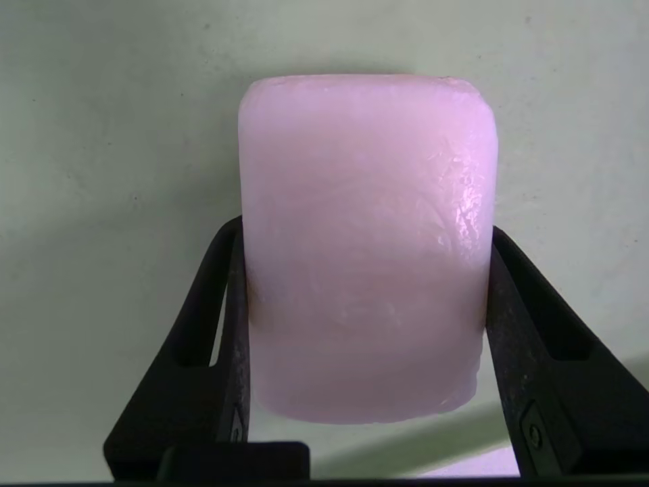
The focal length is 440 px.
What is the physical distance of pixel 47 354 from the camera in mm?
140

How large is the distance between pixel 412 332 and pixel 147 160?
3.56 inches

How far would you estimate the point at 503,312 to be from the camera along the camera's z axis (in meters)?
0.105

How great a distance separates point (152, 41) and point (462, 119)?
8.8 cm

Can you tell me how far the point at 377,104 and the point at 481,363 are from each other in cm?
9.6

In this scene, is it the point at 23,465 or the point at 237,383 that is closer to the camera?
the point at 237,383

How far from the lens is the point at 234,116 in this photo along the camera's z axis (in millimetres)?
127

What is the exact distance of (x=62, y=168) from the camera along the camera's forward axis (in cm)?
12.9

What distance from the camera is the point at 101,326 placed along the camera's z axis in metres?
0.139

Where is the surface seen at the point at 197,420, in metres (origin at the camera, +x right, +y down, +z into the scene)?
(-0.022, 0.030, 0.074)

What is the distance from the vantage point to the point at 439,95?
0.340 ft

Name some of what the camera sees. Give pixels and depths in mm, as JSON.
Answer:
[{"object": "pale soap bar", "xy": [364, 250], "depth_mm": 107}, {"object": "green tray", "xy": [32, 169], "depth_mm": 128}]

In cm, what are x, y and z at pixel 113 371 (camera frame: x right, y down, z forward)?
(-6.9, 4.2, 14.2)

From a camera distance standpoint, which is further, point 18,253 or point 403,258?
point 18,253

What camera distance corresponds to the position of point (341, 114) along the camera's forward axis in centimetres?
10.3

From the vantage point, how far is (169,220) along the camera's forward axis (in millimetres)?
133

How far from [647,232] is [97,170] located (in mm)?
174

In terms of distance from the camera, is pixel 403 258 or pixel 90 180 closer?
pixel 403 258
